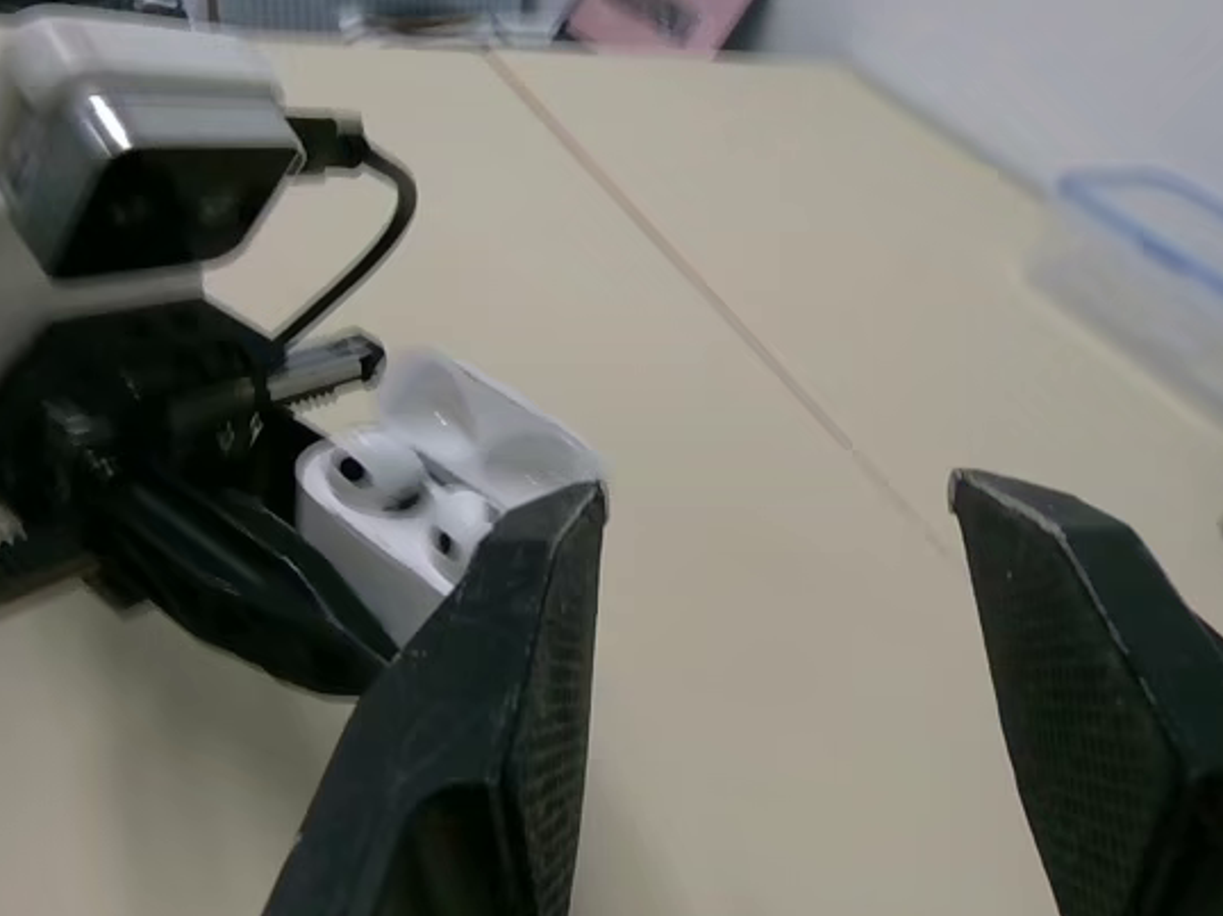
object width the small white plastic earbud near x=376, y=471 ... 1.7 cm
